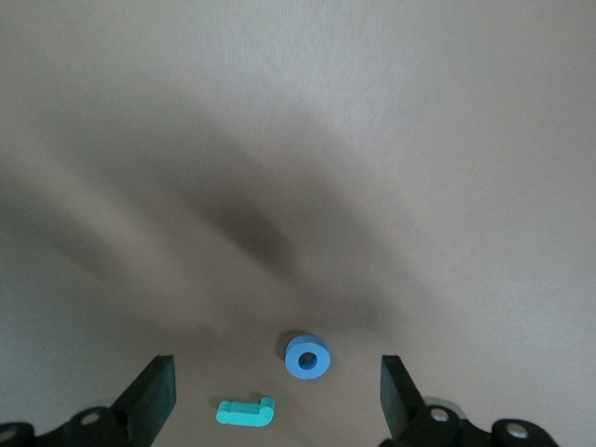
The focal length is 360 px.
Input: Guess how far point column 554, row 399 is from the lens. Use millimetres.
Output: about 224 mm
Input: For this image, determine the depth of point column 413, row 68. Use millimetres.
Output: about 163 mm
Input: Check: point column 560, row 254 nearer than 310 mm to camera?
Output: yes
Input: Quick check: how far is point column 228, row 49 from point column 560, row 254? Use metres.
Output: about 0.199 m
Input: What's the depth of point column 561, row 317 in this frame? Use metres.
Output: about 0.206 m
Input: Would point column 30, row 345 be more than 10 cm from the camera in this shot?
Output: yes
